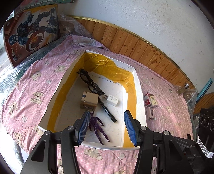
Measure the white charger plug at (112, 100) for me, longest side. Answer in meters.
=> 0.063 metres
Planning a pinch grasp on the white charger plug at (112, 100): how wide is it? Answer in meters.
=> 0.034 metres
distance from camera to the glossy purple figurine at (98, 128)? Answer in meters.
=> 0.239 metres
What is the depth value of the tan cardboard cube at (89, 100)? Answer in meters.
=> 0.250 metres
